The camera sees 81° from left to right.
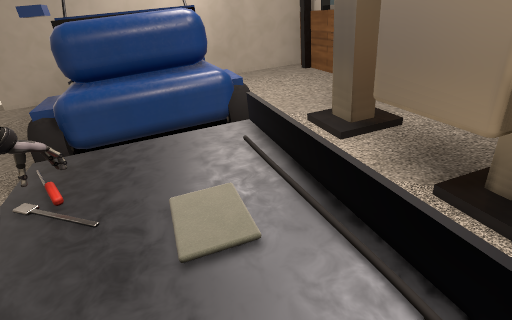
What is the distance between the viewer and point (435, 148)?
265.5 centimetres

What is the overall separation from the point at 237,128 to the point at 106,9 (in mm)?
5664

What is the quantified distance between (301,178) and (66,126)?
239.1cm

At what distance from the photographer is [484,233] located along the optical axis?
1.694 metres

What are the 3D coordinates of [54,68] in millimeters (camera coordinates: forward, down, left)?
(5521, -1682, 3705)

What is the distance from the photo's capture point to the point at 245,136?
1014mm

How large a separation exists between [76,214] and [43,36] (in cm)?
608.7

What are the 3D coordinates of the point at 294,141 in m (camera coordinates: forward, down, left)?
(0.835, -0.051, -0.107)

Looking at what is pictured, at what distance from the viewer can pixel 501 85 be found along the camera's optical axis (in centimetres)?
143.4

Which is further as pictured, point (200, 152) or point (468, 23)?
point (468, 23)

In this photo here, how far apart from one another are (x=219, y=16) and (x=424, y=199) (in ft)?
18.045

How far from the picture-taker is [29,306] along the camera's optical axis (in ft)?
1.610

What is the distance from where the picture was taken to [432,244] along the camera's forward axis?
43.9 cm

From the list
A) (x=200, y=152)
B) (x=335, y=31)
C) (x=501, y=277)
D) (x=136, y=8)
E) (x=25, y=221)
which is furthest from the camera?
(x=136, y=8)

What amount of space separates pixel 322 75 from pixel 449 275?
18.503 feet

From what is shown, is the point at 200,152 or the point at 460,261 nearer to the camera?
the point at 460,261

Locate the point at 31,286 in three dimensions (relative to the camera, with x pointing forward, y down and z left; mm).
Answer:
(529, 223, 395)

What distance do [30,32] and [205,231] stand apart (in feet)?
21.056

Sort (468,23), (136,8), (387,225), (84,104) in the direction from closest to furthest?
(387,225) → (468,23) → (84,104) → (136,8)

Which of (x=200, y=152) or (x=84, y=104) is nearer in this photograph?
(x=200, y=152)

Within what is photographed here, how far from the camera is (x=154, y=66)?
2963mm

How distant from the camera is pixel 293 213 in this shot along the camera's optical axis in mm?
644

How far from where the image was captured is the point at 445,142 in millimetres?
2740
